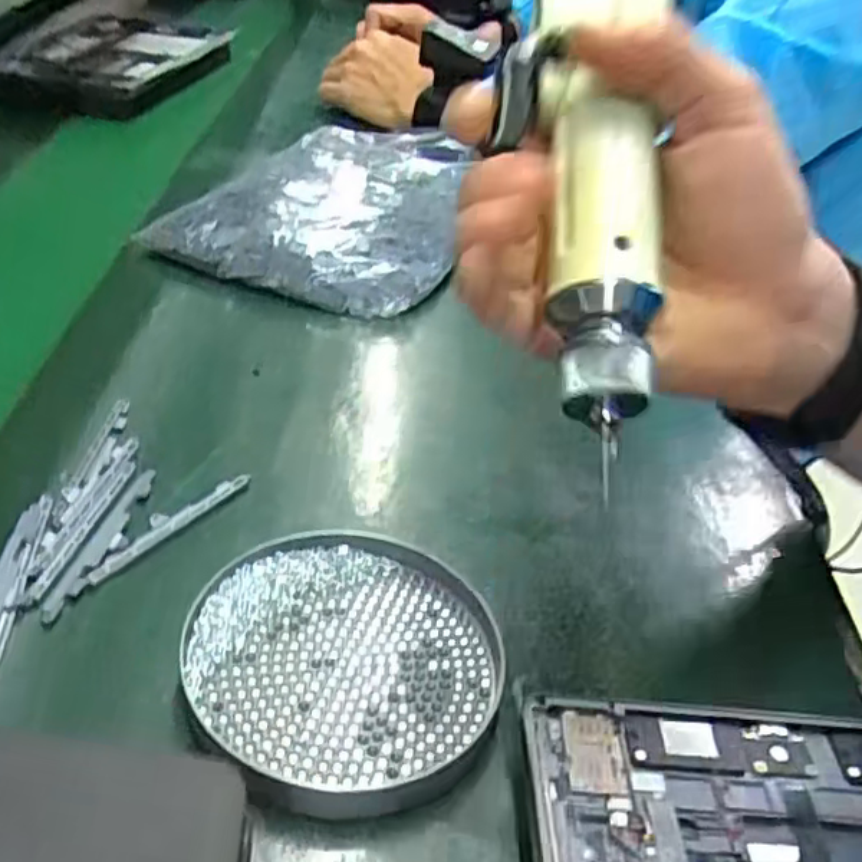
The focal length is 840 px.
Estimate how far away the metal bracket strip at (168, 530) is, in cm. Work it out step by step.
Edges: (85, 580), (246, 474)
Real size ≈ 8.4 cm
Apparent size = √((246 − 85)² + (580 − 474)²) = 193 px
Depth = focal length × real size ÷ apparent size = 840 × 8.4 ÷ 193 = 36.6 cm
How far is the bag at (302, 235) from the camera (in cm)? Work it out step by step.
Edges: (151, 222), (448, 276)
Real size ≈ 21.6 cm
Apparent size = √((448 − 151)² + (276 − 222)²) = 302 px
Depth = focal length × real size ÷ apparent size = 840 × 21.6 ÷ 302 = 60.1 cm
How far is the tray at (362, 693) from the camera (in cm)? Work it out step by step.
Edges: (178, 675), (505, 675)
Real size ≈ 12.1 cm
Apparent size = 505 − 178 = 327 px
Depth = focal length × real size ÷ apparent size = 840 × 12.1 ÷ 327 = 31.1 cm
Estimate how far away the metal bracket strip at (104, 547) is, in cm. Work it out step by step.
Edges: (155, 473), (40, 622)
Real size ≈ 7.9 cm
Apparent size = √((155 − 40)² + (622 − 473)²) = 188 px
Depth = focal length × real size ÷ apparent size = 840 × 7.9 ÷ 188 = 35.3 cm
